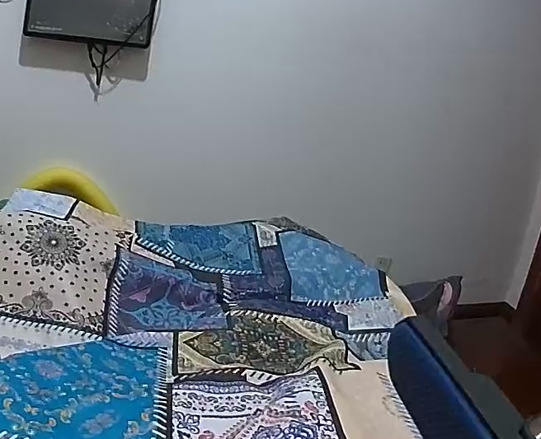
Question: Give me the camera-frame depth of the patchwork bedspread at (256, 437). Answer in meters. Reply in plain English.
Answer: About 0.45 m from the camera.

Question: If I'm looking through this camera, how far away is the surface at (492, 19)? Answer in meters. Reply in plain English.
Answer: It's 1.89 m away.

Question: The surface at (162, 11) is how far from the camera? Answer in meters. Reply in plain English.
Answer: Maybe 1.50 m.

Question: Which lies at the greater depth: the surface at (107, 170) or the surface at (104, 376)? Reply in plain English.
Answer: The surface at (107, 170) is deeper.

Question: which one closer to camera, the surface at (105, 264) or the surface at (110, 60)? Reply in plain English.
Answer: The surface at (105, 264), by the look of it.

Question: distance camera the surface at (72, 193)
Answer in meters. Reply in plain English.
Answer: 1.56 m, roughly.

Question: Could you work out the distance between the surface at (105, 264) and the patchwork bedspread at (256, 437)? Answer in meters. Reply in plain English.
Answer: roughly 0.46 m

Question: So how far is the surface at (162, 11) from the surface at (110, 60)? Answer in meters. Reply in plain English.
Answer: My estimate is 0.23 m.

